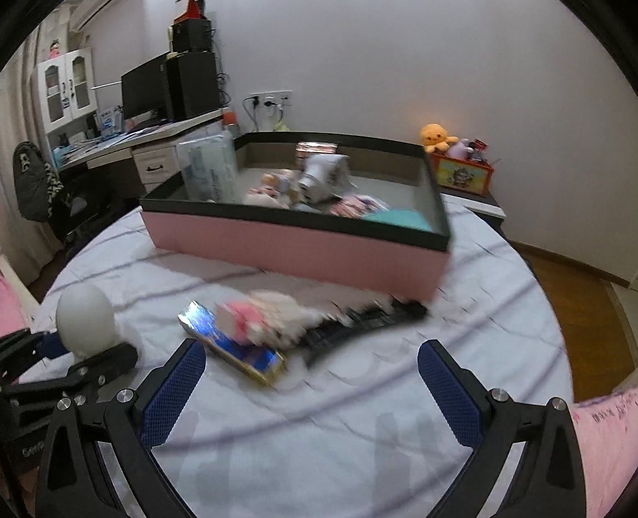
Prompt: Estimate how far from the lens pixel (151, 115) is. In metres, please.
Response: 1.218 metres.

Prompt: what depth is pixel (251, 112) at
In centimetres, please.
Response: 120.9 centimetres.

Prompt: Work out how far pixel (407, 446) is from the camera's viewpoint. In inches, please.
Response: 3.8 inches.

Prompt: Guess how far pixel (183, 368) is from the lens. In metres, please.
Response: 0.082 metres.

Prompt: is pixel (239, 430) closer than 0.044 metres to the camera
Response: No.

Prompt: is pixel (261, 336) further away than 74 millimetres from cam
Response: Yes.

